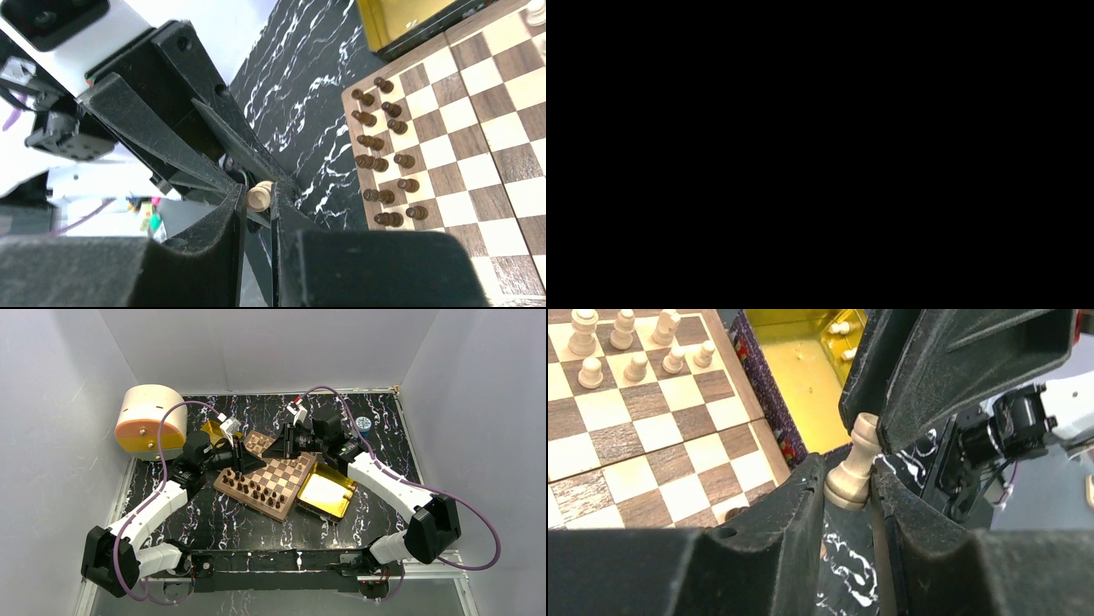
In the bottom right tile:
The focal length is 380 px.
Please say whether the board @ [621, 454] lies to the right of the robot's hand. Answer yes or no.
no
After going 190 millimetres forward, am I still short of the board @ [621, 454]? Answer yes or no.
no
